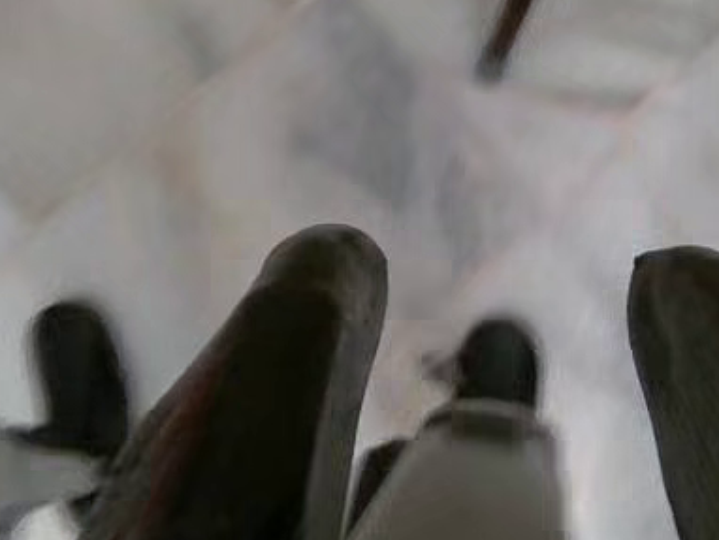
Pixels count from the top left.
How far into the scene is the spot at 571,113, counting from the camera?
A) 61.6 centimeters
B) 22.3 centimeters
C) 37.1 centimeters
A

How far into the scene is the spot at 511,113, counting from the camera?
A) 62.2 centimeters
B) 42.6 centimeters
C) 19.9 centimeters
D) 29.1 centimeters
A

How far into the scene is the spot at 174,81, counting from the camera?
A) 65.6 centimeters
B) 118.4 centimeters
A

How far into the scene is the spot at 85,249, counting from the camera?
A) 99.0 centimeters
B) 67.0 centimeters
B

